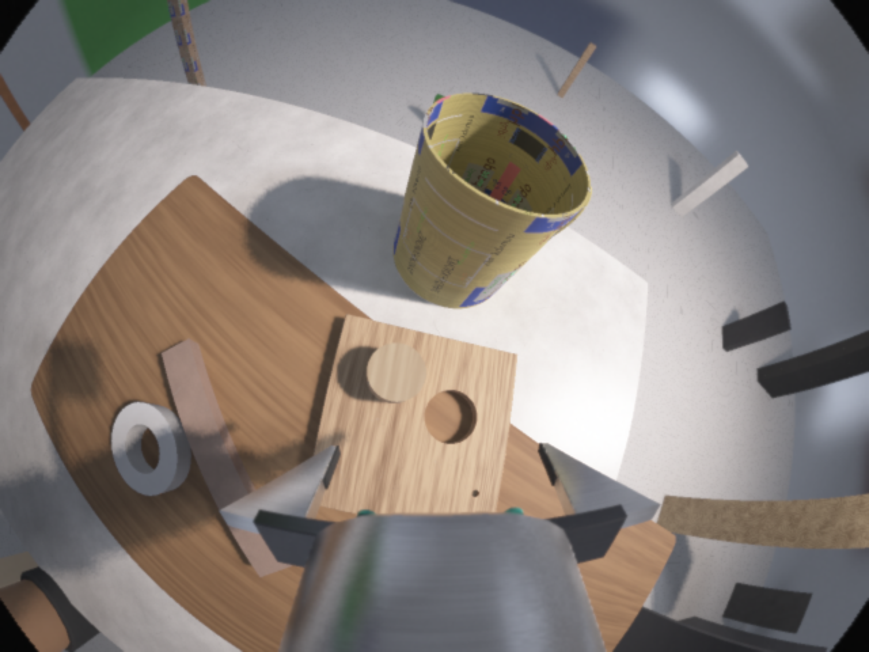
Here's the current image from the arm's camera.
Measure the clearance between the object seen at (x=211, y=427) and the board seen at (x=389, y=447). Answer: 3 cm
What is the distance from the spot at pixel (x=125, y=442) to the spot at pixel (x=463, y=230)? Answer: 24 cm
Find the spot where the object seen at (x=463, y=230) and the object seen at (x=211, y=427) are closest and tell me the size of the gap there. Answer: 15 cm
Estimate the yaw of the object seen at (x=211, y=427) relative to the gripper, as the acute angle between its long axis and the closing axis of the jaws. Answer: 62°
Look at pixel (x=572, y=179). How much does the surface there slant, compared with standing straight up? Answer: 0°
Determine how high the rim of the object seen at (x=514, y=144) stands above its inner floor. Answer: 11 cm
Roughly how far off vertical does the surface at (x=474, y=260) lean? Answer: 0°
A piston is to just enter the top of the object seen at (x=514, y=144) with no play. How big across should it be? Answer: 9 cm
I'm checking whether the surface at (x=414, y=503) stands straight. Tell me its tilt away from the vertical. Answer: 90°
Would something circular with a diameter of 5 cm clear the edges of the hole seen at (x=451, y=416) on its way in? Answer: no
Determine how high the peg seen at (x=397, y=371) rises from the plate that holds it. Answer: 2 cm
